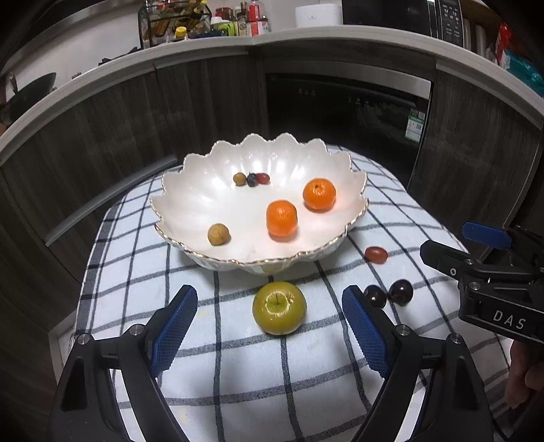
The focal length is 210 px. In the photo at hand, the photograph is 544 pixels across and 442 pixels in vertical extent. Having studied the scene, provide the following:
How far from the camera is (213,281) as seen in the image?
0.227 meters

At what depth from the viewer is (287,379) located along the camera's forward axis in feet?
0.483

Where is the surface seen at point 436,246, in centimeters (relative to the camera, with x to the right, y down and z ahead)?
(11.5, 1.0, 10.9)

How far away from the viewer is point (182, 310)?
89 mm

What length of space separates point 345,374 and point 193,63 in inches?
31.90

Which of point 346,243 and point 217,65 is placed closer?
point 346,243

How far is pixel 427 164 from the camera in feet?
1.350

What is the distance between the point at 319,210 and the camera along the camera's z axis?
28.9 centimetres

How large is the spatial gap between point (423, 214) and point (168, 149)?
0.724m

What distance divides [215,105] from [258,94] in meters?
0.199

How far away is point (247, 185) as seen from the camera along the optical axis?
1.129ft

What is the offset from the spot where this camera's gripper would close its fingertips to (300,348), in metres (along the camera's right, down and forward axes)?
(0.029, 0.072, 0.037)

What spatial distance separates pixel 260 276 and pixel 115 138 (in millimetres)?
604

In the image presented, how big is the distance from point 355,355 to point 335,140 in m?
0.631

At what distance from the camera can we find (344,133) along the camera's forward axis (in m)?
0.573

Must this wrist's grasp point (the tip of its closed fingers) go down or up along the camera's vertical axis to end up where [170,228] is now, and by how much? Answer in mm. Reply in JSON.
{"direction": "up", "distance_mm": 38}

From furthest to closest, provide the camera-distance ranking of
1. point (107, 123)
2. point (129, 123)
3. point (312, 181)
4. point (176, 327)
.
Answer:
point (129, 123) > point (107, 123) > point (312, 181) > point (176, 327)

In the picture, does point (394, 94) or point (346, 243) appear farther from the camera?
point (394, 94)

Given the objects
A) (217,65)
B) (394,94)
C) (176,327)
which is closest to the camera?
(176,327)

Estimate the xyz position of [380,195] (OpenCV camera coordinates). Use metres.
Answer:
(0.188, -0.061, 0.315)

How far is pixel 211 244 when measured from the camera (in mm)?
250

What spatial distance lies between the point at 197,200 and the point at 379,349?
30.5 centimetres

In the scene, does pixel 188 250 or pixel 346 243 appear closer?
pixel 188 250

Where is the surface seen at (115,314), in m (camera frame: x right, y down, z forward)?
(-0.187, 0.101, 0.188)

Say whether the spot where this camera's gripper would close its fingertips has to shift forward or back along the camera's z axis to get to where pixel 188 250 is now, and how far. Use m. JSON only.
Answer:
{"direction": "forward", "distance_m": 0.041}

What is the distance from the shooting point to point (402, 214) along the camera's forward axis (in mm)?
278

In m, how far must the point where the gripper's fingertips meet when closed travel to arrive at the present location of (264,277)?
0.099
